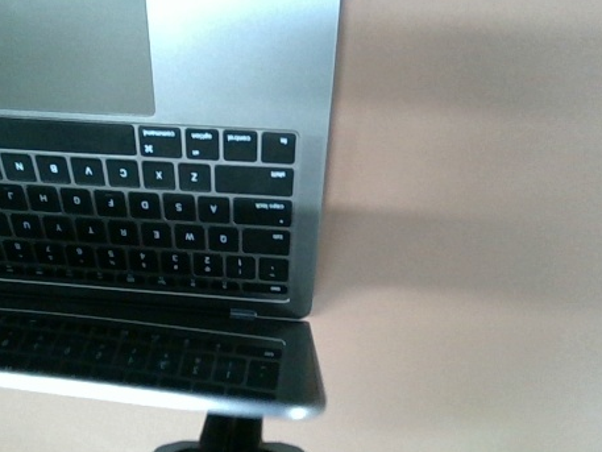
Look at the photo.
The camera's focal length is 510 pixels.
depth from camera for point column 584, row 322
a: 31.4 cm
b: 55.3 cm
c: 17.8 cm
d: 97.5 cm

a

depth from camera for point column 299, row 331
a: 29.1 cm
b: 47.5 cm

a

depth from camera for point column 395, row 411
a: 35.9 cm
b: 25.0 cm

a

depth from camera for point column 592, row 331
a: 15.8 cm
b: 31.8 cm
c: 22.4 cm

b

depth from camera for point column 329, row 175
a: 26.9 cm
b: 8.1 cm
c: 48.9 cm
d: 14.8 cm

a

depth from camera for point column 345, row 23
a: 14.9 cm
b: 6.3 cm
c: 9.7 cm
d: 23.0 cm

d

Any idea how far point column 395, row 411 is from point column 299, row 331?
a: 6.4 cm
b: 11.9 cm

b

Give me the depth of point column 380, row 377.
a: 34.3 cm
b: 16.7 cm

a

